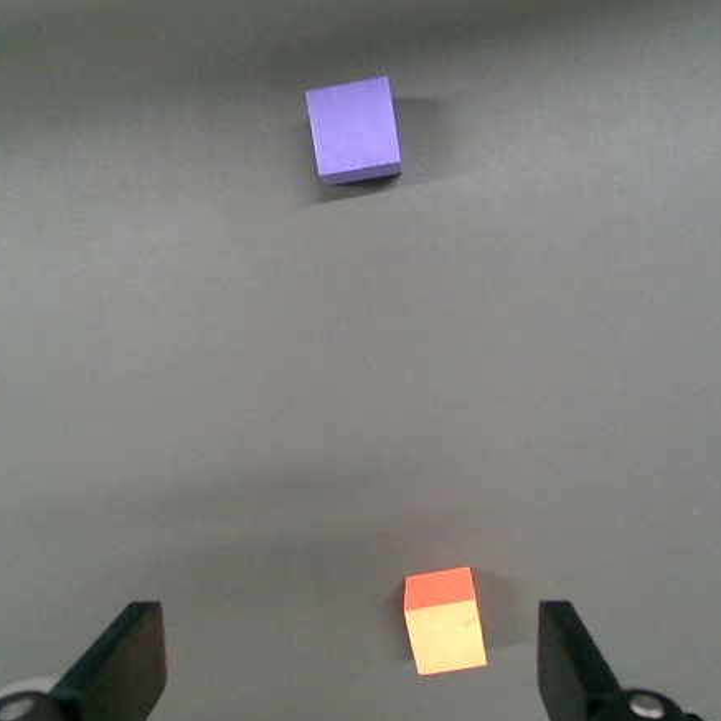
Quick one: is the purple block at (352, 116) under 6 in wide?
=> yes
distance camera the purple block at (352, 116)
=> 462 mm
